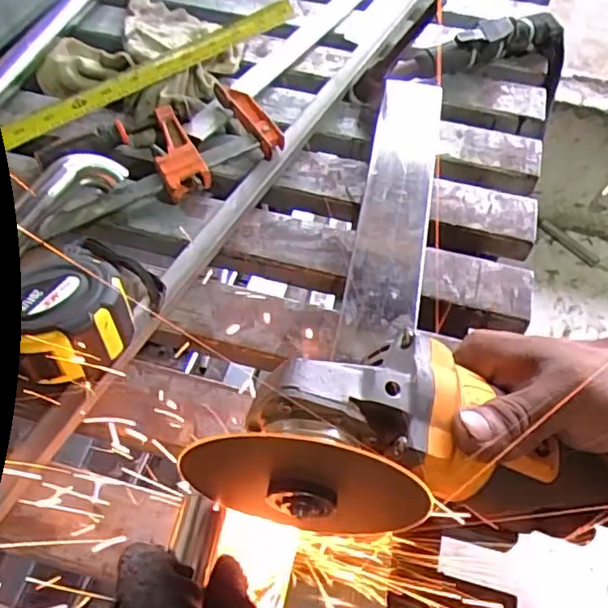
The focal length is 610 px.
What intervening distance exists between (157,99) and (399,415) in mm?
355

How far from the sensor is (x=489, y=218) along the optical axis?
47.8cm

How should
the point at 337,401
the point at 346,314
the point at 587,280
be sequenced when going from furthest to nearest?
the point at 587,280, the point at 346,314, the point at 337,401

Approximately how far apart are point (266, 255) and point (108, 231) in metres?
0.12

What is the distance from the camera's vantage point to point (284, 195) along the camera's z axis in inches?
19.54

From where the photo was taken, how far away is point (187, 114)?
502 millimetres

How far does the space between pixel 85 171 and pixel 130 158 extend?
0.07m

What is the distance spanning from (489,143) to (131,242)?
0.31 metres

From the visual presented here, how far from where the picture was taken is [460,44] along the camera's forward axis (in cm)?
55.8

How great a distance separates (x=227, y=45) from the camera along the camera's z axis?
527 mm

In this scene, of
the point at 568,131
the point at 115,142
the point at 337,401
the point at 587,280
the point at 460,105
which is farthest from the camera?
the point at 587,280

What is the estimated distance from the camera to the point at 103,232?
1.524ft

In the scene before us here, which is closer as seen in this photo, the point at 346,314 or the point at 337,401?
the point at 337,401

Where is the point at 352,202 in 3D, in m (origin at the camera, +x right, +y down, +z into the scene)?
(0.039, -0.081, 0.483)

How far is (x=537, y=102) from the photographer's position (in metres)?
0.56

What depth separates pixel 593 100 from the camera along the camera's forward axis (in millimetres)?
1368

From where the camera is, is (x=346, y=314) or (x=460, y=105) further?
(x=460, y=105)

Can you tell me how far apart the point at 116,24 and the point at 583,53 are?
1519 millimetres

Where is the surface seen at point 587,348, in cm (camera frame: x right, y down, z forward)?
(14.2, 2.3, 30.6)

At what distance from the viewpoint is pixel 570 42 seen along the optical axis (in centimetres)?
167.1

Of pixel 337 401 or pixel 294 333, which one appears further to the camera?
pixel 294 333

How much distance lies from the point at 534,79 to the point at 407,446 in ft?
1.56

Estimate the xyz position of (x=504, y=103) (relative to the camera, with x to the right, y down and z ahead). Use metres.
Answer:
(0.185, -0.186, 0.562)
